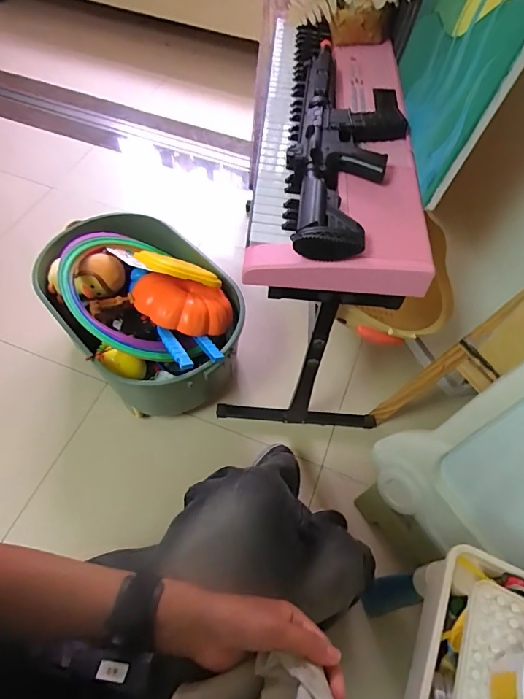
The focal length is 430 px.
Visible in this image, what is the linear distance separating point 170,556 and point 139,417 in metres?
0.675

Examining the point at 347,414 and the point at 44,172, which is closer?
the point at 347,414

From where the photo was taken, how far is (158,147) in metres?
1.525

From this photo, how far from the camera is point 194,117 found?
1.640 meters

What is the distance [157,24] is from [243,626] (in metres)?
2.200

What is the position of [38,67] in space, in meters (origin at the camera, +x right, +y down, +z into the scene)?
(-0.856, -1.080, 1.628)

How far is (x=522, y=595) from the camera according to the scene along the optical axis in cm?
49.1

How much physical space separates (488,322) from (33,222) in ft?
4.410

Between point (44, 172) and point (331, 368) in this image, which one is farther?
point (44, 172)

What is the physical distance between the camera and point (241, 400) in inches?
42.02

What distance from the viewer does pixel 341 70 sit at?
832 millimetres

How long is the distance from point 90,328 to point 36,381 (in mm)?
404

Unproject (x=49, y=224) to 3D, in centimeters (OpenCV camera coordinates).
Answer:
(-69.1, -40.6, 138.0)

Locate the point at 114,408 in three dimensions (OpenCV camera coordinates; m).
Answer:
(-0.366, 0.147, 1.054)

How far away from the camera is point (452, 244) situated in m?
0.985

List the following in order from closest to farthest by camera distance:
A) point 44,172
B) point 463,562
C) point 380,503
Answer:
point 463,562, point 380,503, point 44,172

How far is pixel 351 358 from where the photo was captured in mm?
1211

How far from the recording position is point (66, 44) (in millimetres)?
1839

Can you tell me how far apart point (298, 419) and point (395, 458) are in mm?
314

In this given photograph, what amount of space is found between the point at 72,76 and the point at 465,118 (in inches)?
65.78

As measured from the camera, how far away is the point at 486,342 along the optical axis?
29.63 inches

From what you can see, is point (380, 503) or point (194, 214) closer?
point (380, 503)

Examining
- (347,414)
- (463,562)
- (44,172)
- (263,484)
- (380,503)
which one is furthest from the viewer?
(44,172)
